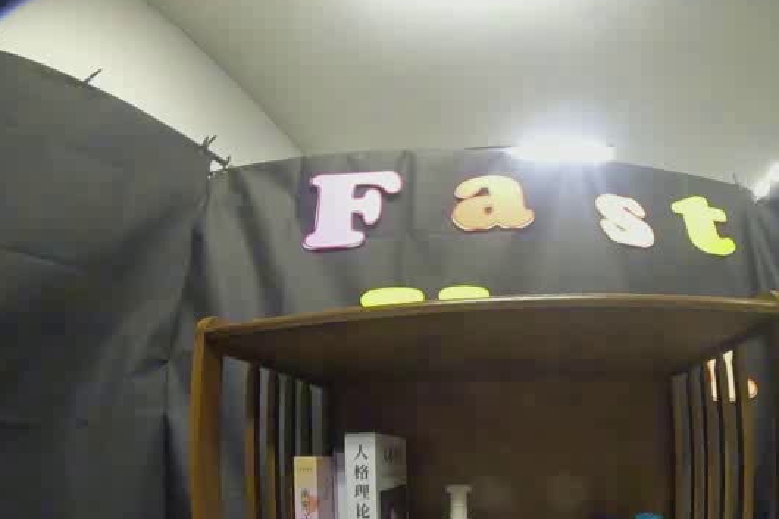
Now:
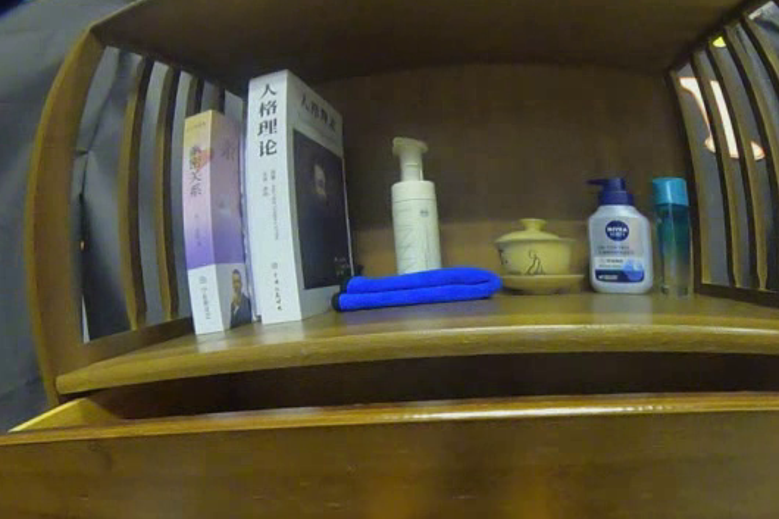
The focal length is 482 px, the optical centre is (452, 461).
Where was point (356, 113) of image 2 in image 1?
[416, 424]
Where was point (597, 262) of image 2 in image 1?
out of view
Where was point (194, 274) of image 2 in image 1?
out of view
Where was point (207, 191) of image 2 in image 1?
out of view
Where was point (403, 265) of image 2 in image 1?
out of view
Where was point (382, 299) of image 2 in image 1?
out of view
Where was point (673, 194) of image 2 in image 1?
out of view
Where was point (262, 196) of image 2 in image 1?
out of view
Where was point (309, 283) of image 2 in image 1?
out of view
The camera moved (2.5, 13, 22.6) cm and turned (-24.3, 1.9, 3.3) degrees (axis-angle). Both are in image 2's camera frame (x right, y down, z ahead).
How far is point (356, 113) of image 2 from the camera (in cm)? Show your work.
In image 1: (416, 424)
Lens distortion: too large to triangulate
Estimated depth: about 42.4 cm
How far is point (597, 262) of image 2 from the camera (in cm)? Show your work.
In image 1: out of view, so can't triangulate
Estimated depth: about 41.7 cm
